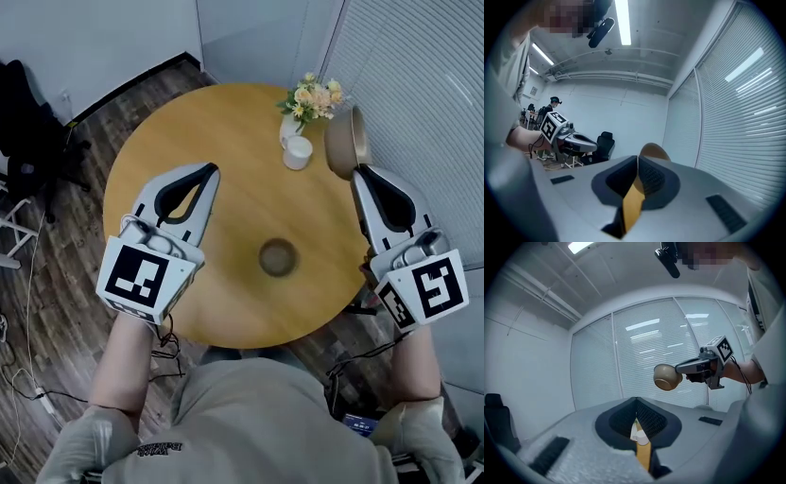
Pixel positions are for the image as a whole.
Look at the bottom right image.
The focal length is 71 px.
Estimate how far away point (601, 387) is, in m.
0.95
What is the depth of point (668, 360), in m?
0.82
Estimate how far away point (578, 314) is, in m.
1.23
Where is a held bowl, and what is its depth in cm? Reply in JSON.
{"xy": [667, 377], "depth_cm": 20.1}
